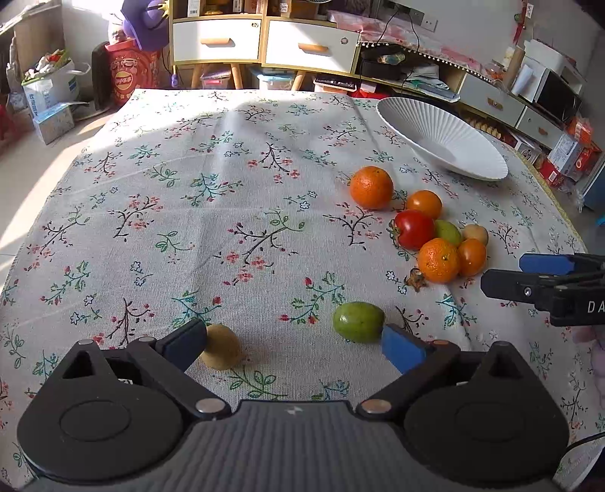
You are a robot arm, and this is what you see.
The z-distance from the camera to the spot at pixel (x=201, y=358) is 6.3 inches.
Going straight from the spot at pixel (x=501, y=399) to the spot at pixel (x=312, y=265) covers 6.8 inches.
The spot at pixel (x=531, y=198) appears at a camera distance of 13.4 inches.
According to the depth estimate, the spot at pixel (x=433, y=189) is 11.4 inches from the camera.
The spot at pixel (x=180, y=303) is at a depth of 7.1 inches.
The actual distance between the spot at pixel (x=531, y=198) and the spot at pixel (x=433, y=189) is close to 9.7 inches.
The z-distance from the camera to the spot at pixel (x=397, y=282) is 8.4 inches.
